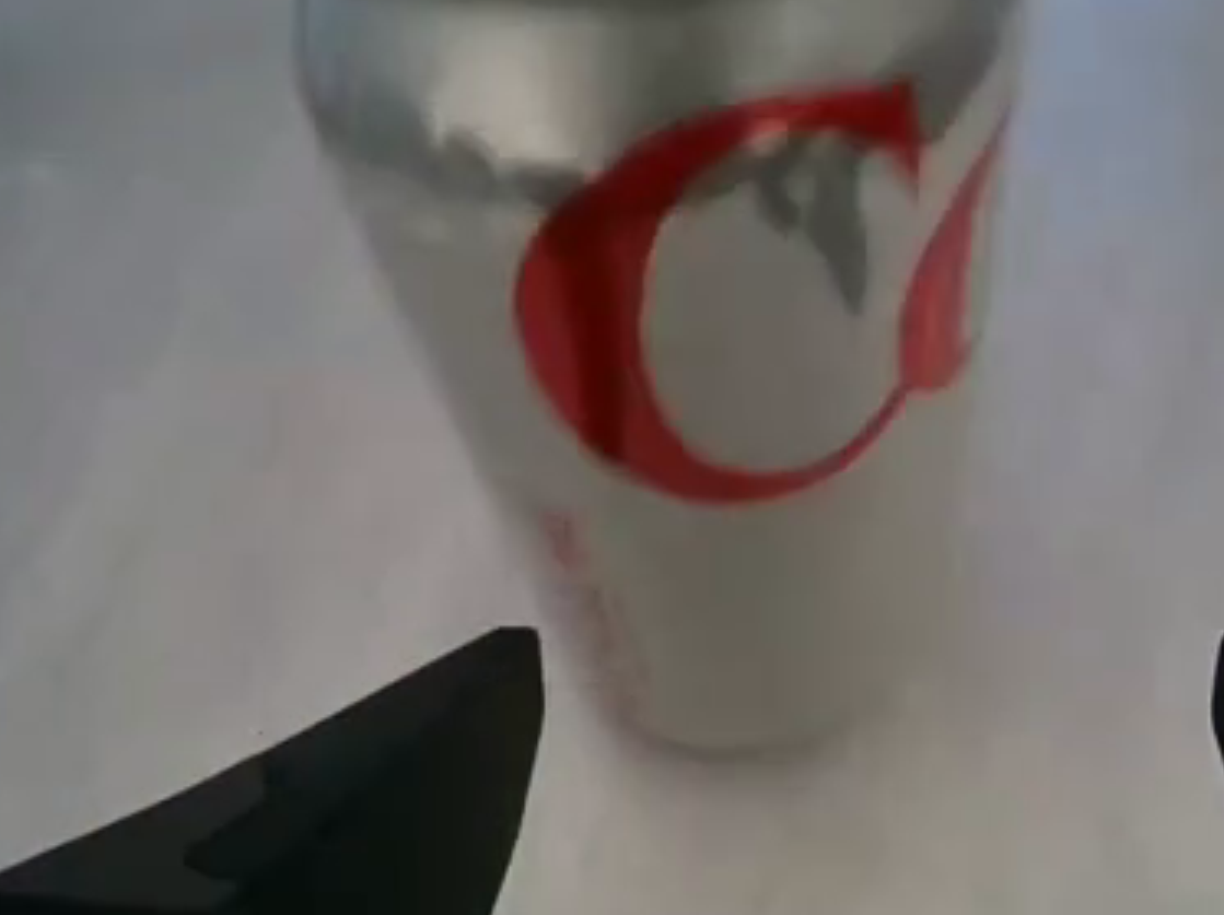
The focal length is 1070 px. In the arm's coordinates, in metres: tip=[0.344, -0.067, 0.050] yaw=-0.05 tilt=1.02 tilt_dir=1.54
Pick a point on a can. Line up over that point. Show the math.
Can: pixel (657, 93)
Where the gripper would land: (831, 869)
Offset right in the image ≈ -0.014 m
Offset up in the image ≈ 0.020 m
Image right, in the arm's axes = (cos(yaw), sin(yaw)) = (cos(-0.05), sin(-0.05)) = (0.999, -0.050)
Image up, in the arm's axes = (-sin(yaw), cos(yaw)) = (0.050, 0.999)
Move = offset right × image right + offset up × image up = -0.014 × (0.999, -0.050) + 0.020 × (0.050, 0.999) = (-0.013, 0.021) m
Goal = tip + move = (0.344, -0.067) + (-0.013, 0.021) = (0.331, -0.046) m
Distance to move = √((-0.013)² + 0.021²) = 0.025 m
Already lined up (within 0.02 m)? 0.025 ≥ 0.02, so no
